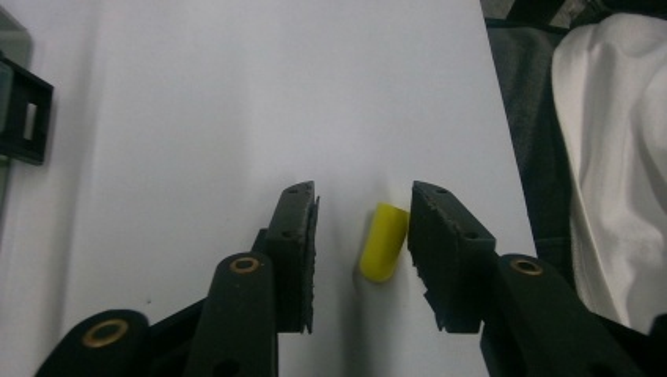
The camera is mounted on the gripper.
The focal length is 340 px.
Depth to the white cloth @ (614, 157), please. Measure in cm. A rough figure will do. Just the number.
19

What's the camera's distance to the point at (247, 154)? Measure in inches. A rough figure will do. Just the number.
5

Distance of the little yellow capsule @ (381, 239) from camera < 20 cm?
yes

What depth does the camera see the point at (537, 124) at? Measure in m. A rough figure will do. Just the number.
0.22

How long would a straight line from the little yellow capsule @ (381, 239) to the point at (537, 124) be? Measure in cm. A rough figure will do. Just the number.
16

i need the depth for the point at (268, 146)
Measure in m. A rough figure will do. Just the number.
0.12

